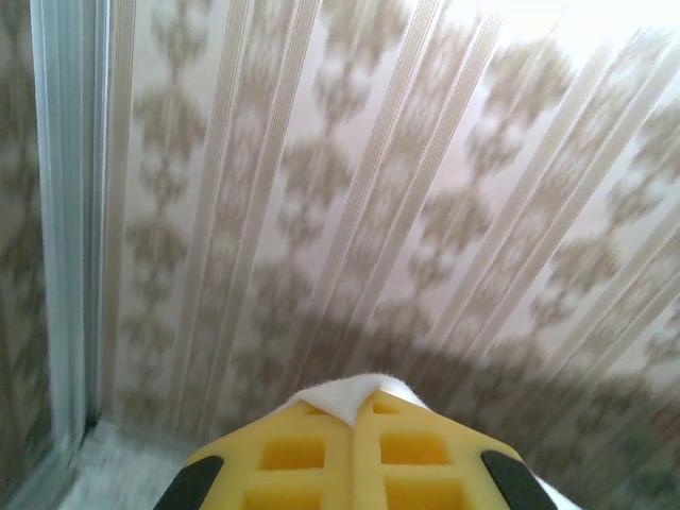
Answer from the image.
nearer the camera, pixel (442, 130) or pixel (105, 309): pixel (442, 130)
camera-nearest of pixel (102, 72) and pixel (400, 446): pixel (400, 446)
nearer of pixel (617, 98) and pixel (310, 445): pixel (310, 445)
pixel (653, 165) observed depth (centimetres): 36
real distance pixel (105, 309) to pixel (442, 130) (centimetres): 44
